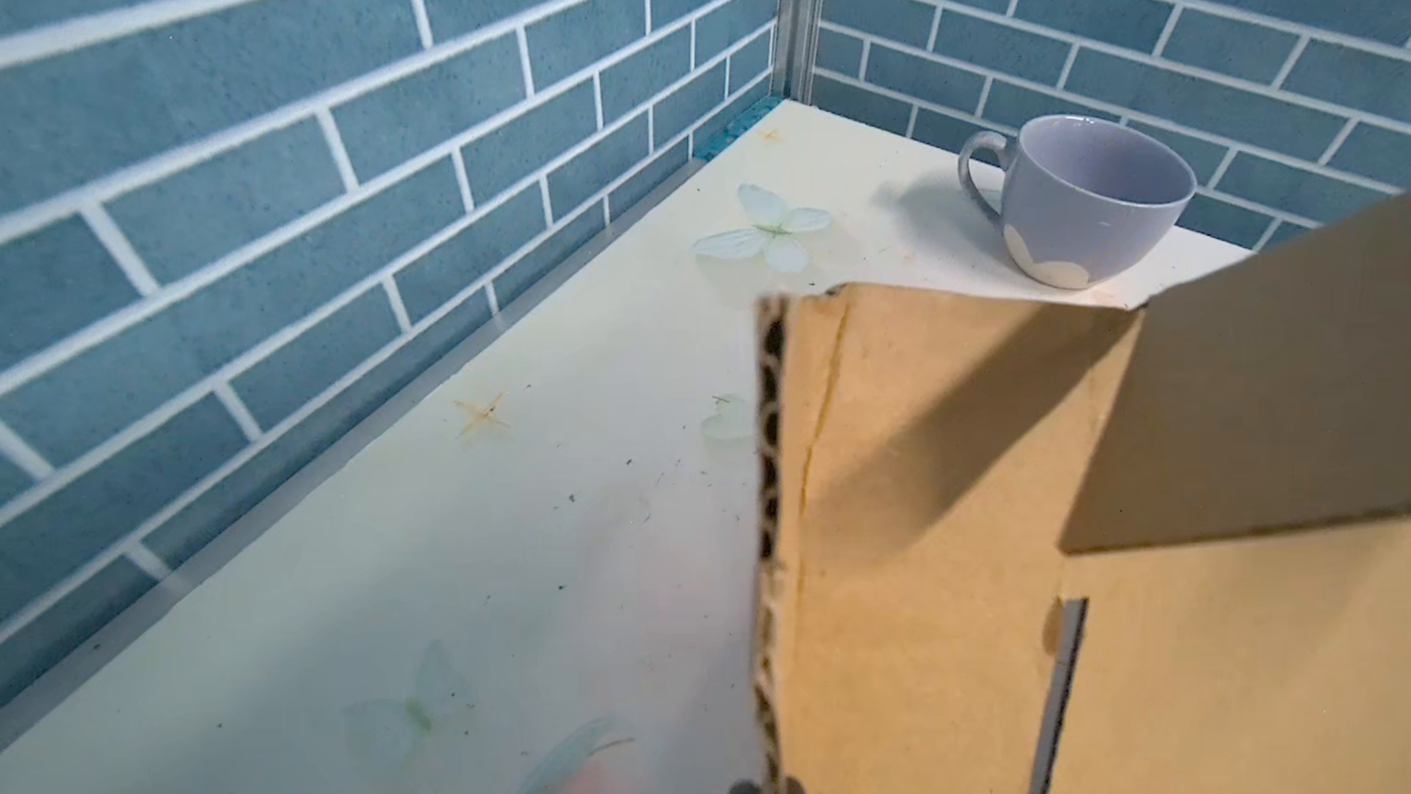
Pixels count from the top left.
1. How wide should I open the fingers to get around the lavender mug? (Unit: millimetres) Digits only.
129
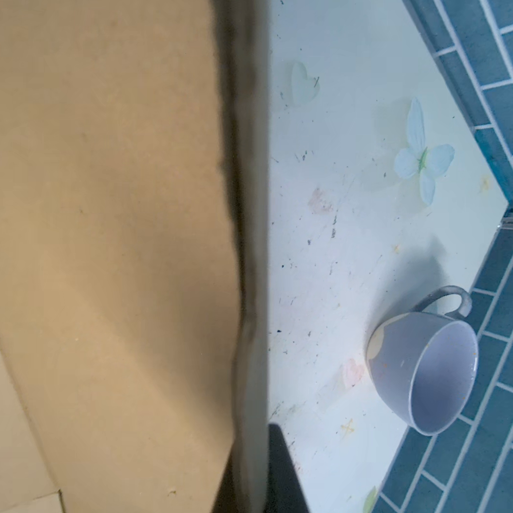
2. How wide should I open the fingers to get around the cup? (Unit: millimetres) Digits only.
125
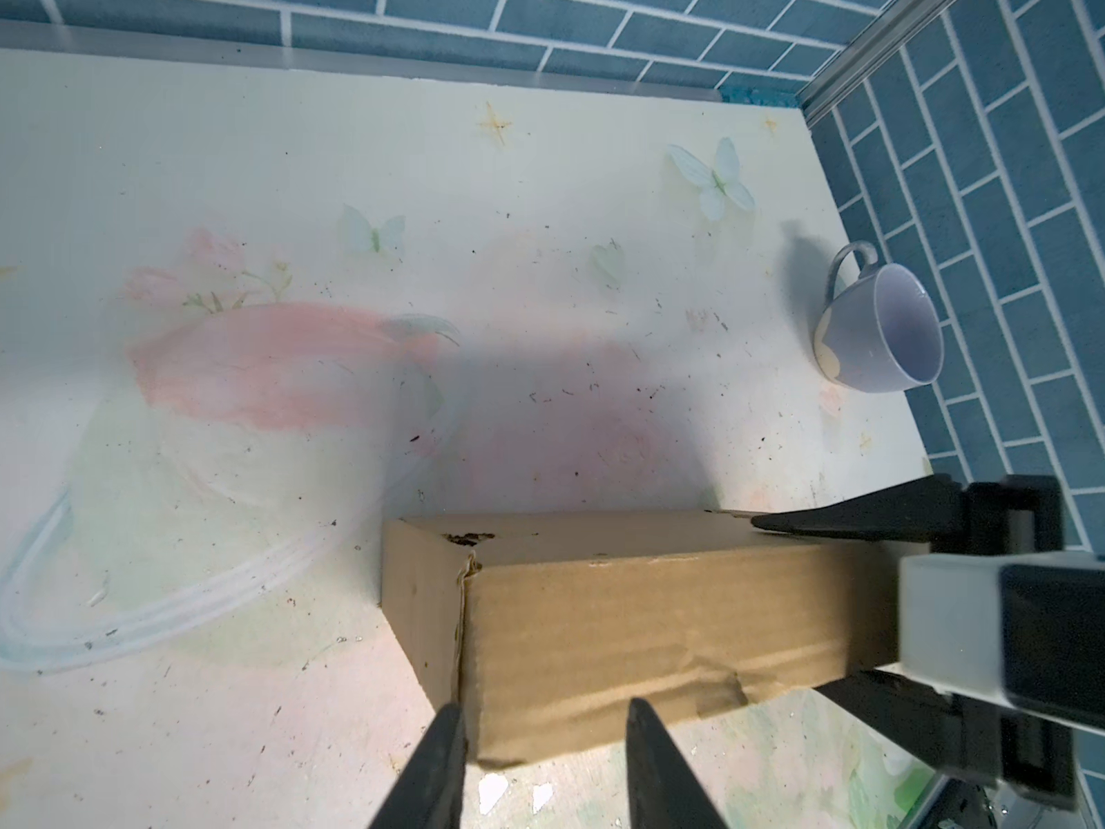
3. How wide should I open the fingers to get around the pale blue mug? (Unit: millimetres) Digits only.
125
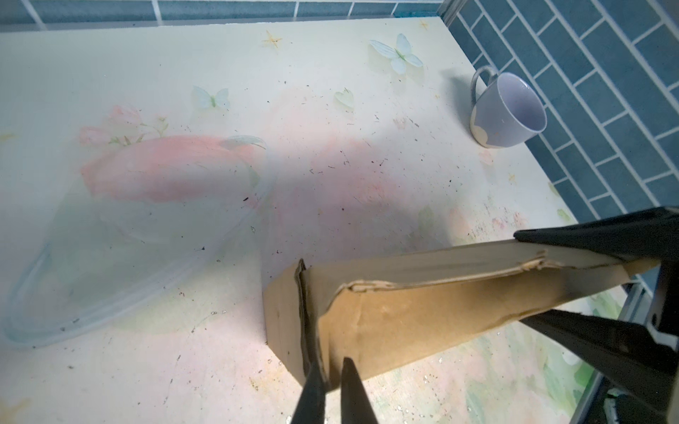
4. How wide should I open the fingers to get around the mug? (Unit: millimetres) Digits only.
126
